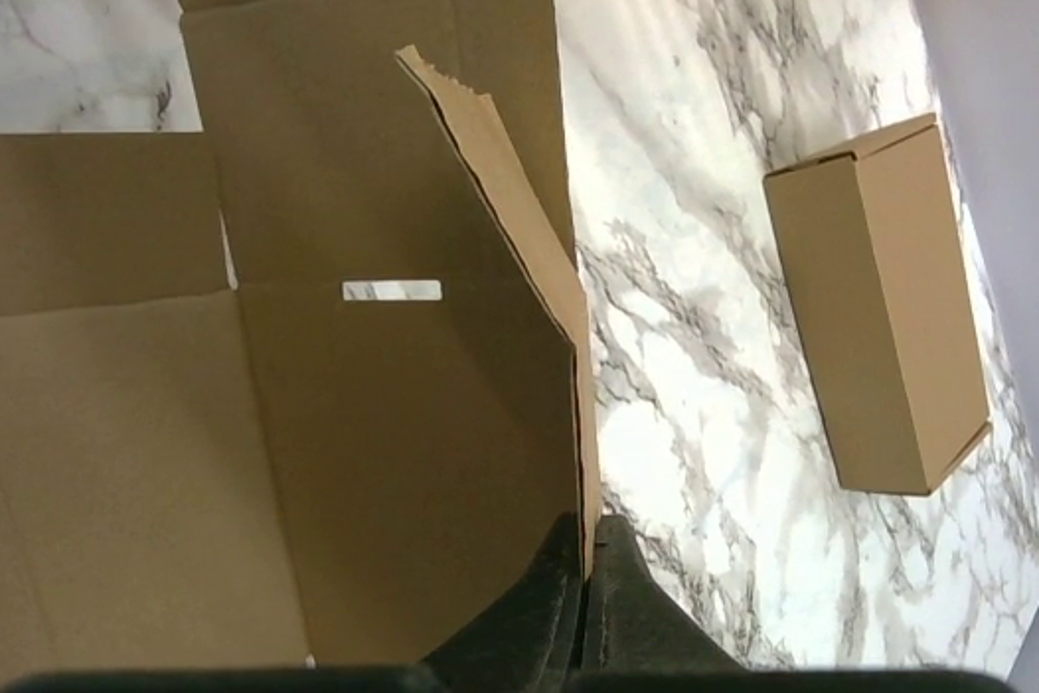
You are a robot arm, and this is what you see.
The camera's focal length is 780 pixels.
End to end, the box at (860, 212) spans about 18 centimetres.
